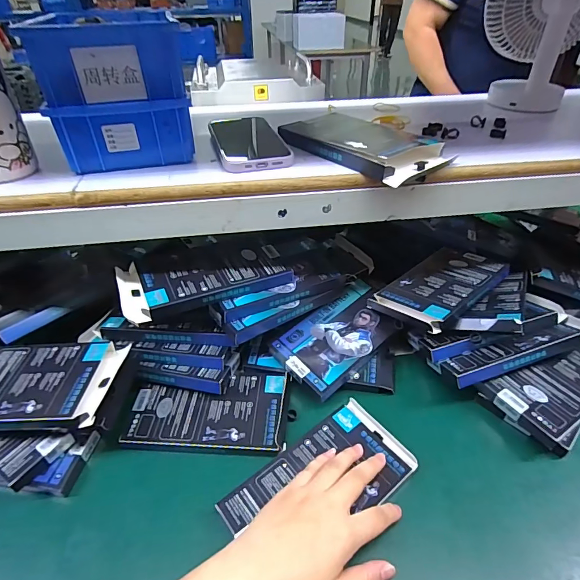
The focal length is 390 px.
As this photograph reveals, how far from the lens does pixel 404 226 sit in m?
0.603

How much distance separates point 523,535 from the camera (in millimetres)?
343

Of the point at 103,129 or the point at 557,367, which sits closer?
the point at 103,129

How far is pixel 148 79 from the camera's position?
1.162ft

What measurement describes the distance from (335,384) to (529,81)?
1.679 ft

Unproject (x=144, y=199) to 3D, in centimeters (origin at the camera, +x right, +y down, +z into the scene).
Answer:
(-13.9, -8.6, 36.9)

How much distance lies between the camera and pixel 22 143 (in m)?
0.373

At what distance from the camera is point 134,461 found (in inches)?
15.86

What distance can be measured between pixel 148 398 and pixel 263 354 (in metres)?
0.141

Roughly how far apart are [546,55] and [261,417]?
607 mm

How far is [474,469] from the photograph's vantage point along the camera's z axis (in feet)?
1.282

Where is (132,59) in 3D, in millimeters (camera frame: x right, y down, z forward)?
(-139, -204, 342)

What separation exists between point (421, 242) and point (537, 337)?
218 millimetres

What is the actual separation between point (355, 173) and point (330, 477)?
29.0 centimetres

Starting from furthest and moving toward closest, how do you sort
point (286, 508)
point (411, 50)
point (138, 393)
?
point (411, 50)
point (138, 393)
point (286, 508)

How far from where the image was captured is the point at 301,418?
17.11 inches

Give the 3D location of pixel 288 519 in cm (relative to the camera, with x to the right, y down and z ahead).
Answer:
(-0.2, 18.3, 30.9)

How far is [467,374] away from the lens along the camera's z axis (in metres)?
0.420

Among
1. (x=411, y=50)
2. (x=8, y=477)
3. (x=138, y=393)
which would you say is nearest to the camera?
(x=8, y=477)

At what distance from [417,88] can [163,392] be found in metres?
1.109

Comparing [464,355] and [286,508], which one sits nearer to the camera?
[286,508]

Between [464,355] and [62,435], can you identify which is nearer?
[62,435]

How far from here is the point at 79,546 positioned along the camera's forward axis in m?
0.345
